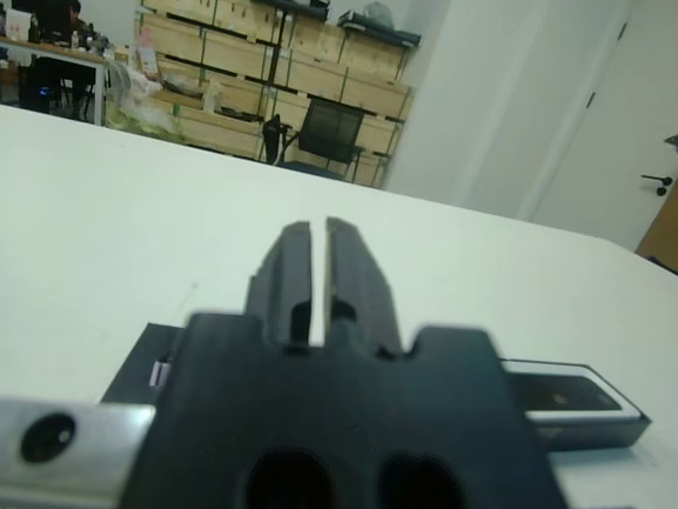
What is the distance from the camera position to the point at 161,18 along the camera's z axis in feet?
7.919

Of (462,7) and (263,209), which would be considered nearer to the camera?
(263,209)

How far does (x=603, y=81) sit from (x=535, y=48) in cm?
51.2

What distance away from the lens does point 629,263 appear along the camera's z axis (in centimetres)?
71.2

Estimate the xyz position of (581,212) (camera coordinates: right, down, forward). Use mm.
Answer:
(1616, -284, 2430)

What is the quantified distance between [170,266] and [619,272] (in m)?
0.708

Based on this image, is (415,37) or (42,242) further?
(415,37)

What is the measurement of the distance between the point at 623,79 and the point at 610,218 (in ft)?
3.063

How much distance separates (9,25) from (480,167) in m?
3.527

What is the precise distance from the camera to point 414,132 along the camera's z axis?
2.678 meters

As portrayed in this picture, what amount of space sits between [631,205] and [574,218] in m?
0.380

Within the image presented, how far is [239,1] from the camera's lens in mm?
2480

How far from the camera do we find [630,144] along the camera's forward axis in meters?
2.191

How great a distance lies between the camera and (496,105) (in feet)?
8.623

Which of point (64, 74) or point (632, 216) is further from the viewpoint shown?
point (64, 74)

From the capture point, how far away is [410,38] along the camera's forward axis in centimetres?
263.3

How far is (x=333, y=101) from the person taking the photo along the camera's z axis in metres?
2.418

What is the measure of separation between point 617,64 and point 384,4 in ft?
5.734

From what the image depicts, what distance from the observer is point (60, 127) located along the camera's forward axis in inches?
20.59

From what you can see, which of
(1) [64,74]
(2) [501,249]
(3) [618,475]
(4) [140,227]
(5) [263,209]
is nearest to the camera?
(3) [618,475]

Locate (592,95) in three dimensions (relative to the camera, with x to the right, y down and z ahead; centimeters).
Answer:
(178.4, -111.9, 254.3)

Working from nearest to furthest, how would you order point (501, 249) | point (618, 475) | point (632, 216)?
point (618, 475) < point (501, 249) < point (632, 216)

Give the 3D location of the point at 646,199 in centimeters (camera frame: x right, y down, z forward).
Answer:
(172.3, -31.0, 203.4)
